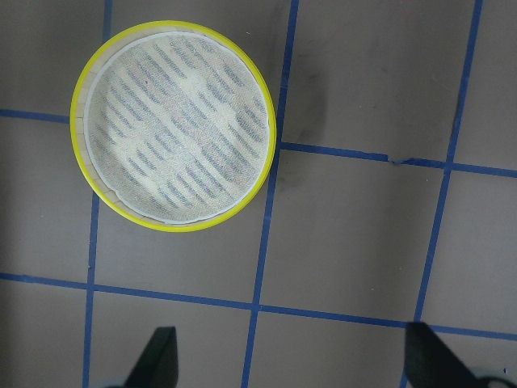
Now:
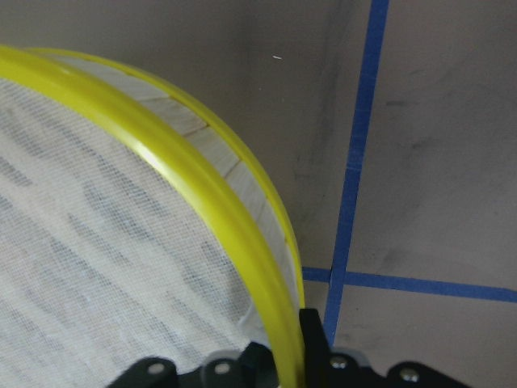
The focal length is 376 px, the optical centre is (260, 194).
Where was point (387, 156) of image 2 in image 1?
[299, 81]
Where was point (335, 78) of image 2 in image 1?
[274, 43]
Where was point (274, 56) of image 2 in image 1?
[246, 32]
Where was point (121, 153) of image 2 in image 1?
[188, 49]
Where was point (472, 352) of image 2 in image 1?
[347, 188]
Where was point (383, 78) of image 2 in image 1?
[296, 43]
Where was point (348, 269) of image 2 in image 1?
[282, 140]
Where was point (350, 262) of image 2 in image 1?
[283, 136]
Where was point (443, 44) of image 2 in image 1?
[323, 29]
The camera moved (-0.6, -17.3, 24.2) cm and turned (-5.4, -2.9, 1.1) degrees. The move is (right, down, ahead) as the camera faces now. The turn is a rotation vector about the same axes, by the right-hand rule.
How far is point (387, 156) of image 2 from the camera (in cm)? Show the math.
Match in image 1: (299, 81)
Lens distortion: small
With the camera's turn undone = (299, 81) rotated by (5.4, 2.9, -1.1) degrees = (317, 39)
Parallax in y = 39 − 156 = -117 px
Pixels from centre = 39 − 194 = -155 px
Depth = (focal length × move down − pixels from centre × move ahead) / parallax = (376 × (-17.3) − (-155) × 24.2) / (-117) = (-6504.8 − (-3751)) / (-117) = -2753.8 / (-117) = 23.5 cm
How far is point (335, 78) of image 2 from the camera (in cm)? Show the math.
Match in image 1: (274, 43)
Lens distortion: small
With the camera's turn undone = (274, 43) rotated by (5.4, 2.9, -1.1) degrees = (291, -1)
Parallax in y = -1 − 78 = -79 px
Pixels from centre = -1 − 194 = -195 px
Depth = (focal length × move down − pixels from centre × move ahead) / parallax = (376 × (-17.3) − (-195) × 24.2) / (-79) = (-6504.8 − (-4719)) / (-79) = -1785.8 / (-79) = 22.6 cm
